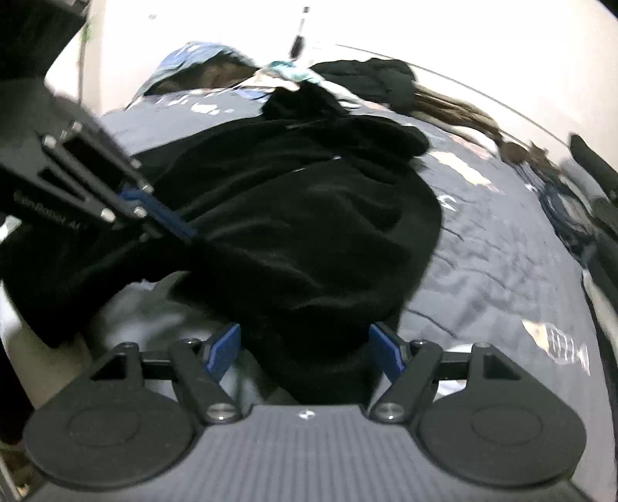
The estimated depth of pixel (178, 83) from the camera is 0.98 m.
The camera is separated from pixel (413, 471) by 0.04 m.
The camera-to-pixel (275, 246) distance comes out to 0.27 m.
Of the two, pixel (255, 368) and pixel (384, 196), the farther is pixel (384, 196).
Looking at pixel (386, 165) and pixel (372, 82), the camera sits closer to pixel (386, 165).
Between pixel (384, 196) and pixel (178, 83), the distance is 1.10 m.
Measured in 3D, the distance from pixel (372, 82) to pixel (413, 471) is 1.61 m.
